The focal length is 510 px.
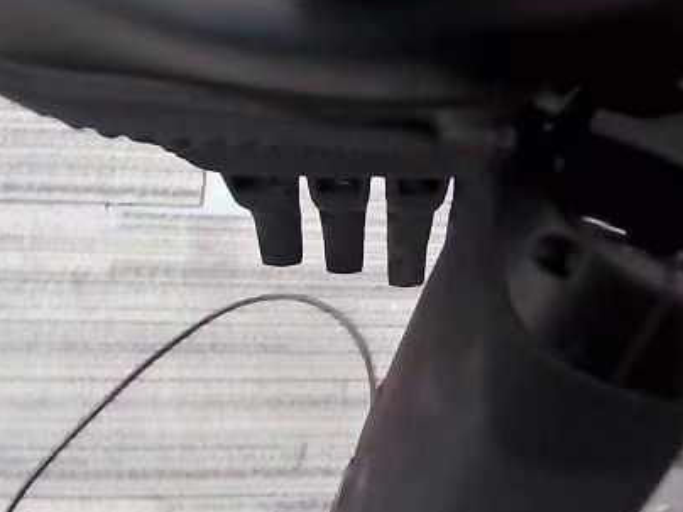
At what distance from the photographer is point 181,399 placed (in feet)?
1.831

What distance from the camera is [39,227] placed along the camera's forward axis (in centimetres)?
61.8

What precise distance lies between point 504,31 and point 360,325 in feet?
1.771

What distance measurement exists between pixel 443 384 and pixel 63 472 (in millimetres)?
580

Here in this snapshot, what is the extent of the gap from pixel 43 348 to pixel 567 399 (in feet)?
2.041

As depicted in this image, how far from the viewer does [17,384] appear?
566 millimetres

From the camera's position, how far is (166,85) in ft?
0.193

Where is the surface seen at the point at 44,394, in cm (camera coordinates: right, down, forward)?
(-30.1, 14.3, 56.3)

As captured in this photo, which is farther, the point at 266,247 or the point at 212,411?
the point at 212,411

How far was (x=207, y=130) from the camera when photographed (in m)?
0.065

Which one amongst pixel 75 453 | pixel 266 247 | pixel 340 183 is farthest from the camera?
pixel 75 453

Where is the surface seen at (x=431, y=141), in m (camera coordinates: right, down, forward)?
(0.011, -0.014, 0.063)

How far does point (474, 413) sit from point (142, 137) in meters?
0.058

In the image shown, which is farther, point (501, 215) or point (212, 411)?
point (212, 411)

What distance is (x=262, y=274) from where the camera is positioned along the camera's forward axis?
0.598 metres

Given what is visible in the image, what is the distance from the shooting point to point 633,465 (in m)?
0.061

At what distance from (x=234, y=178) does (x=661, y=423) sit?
8.3 cm

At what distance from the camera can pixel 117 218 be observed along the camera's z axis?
2.032 ft

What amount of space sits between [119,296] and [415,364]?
0.564 meters

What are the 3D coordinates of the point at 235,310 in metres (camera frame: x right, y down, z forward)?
(-0.116, 0.061, 0.587)

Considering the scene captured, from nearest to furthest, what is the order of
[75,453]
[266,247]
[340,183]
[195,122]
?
1. [195,122]
2. [340,183]
3. [266,247]
4. [75,453]

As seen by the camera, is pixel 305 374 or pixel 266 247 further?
pixel 305 374

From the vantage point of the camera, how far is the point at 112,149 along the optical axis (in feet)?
2.115
